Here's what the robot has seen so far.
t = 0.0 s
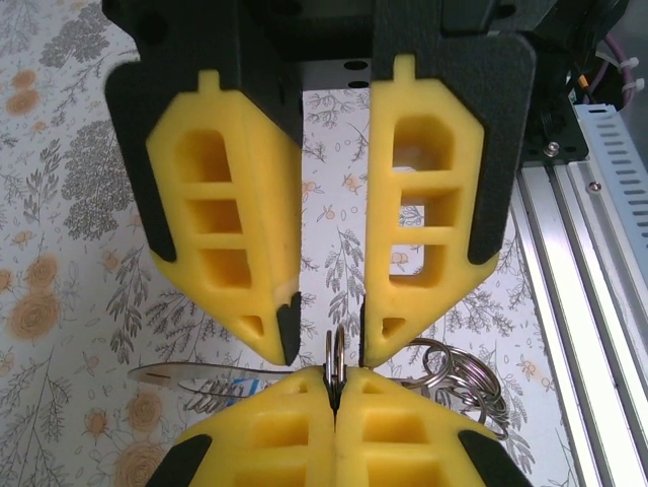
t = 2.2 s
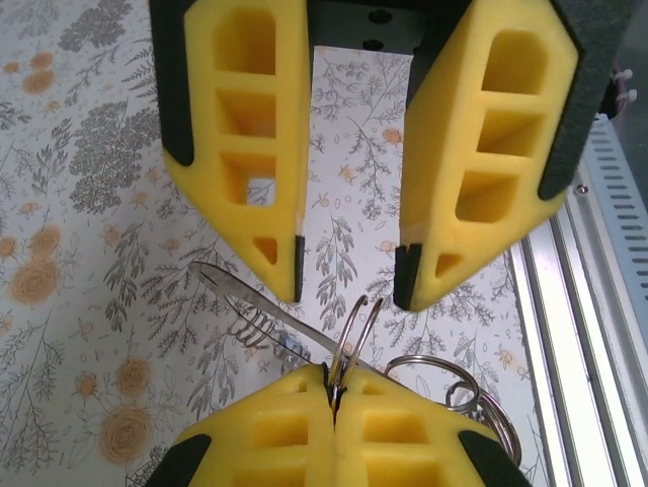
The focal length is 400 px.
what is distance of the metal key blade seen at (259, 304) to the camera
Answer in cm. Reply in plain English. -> Roughly 33.7 cm.
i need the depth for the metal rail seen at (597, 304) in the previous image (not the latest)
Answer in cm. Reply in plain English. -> Maybe 31.4 cm.
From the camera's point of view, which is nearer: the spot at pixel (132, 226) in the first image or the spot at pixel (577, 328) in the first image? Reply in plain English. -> The spot at pixel (577, 328) in the first image is closest.
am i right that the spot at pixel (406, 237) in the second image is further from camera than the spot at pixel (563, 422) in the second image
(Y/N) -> N
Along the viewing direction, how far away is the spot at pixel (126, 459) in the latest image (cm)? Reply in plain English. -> The camera is 29.1 cm from the spot at pixel (126, 459) in the latest image.
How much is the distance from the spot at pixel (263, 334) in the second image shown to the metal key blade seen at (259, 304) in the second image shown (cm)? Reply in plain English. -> Looks like 2.7 cm.
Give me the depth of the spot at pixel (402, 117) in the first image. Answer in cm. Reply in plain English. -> Roughly 6.8 cm from the viewpoint.
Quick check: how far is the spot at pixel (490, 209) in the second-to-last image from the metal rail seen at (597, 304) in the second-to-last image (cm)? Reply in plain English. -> Close to 31.1 cm.
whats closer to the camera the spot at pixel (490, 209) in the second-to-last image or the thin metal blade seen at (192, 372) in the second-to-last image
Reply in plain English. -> the spot at pixel (490, 209) in the second-to-last image
